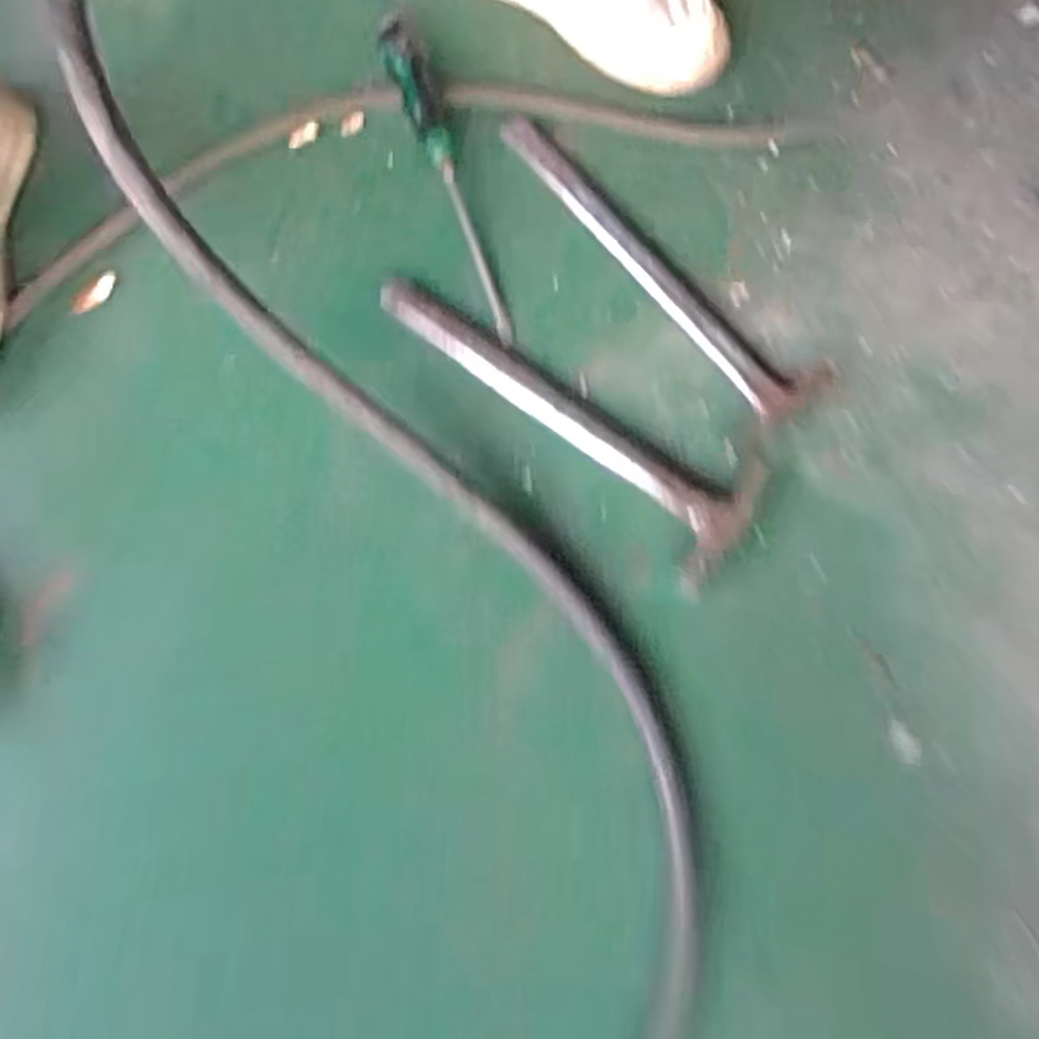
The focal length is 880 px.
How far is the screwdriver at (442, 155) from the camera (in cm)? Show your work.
Edge pixels: (380, 23), (515, 336)
Actual size parallel to the image plane ≈ 24.6 cm
Apparent size = √((515 - 380)² + (336 - 23)²) = 341 px
Depth = focal length · actual size / apparent size = 880 · 24.6 / 341 = 63.5 cm
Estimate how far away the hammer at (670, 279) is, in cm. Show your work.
Edge pixels: (500, 132), (807, 397)
Actual size parallel to the image plane ≈ 29.7 cm
Apparent size = √((807 - 500)² + (397 - 132)²) = 406 px
Depth = focal length · actual size / apparent size = 880 · 29.7 / 406 = 64.4 cm
